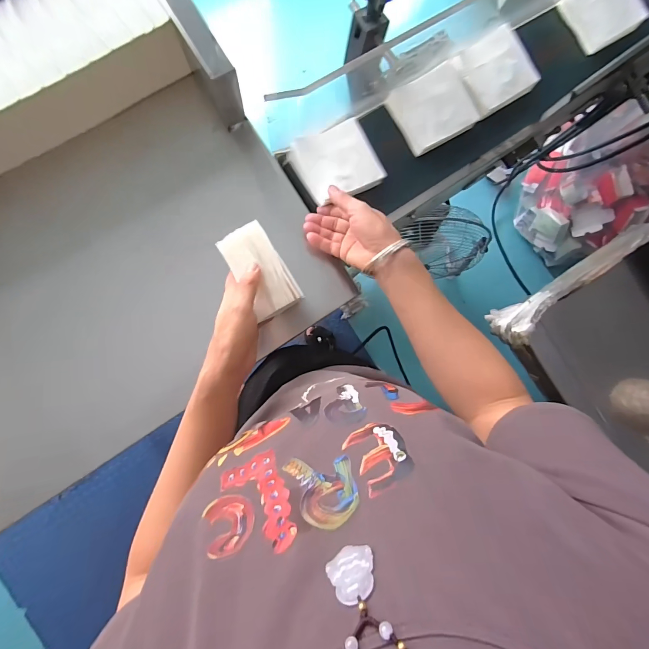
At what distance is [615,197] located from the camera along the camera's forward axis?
1076 mm

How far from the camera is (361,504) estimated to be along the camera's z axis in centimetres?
21.6

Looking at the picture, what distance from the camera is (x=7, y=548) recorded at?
4.226 ft

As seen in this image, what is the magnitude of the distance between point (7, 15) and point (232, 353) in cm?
44.7

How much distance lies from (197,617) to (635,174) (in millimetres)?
1534

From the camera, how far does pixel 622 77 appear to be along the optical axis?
20.93 inches

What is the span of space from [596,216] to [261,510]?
1427mm

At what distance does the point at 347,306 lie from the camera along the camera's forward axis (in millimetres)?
1227

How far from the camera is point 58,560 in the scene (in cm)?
133.5

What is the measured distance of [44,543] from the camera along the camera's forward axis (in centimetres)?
133.6

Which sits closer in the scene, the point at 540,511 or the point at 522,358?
the point at 540,511

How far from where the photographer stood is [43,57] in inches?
14.25

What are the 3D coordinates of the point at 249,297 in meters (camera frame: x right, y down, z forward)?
(-0.078, -0.029, 0.354)

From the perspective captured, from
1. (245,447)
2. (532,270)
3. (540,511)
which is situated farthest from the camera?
(532,270)

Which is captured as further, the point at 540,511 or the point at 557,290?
the point at 557,290

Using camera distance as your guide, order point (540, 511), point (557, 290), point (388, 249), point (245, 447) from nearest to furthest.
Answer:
point (540, 511) < point (245, 447) < point (388, 249) < point (557, 290)

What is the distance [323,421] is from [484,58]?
58.3 cm

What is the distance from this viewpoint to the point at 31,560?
1.32m

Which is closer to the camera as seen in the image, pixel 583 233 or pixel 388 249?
pixel 388 249

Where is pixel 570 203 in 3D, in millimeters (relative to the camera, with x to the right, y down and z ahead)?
(847, -419, 1148)

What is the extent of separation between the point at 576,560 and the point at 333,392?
176mm

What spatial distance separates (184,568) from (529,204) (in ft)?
5.23

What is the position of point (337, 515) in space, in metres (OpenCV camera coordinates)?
(0.008, 0.115, 0.215)
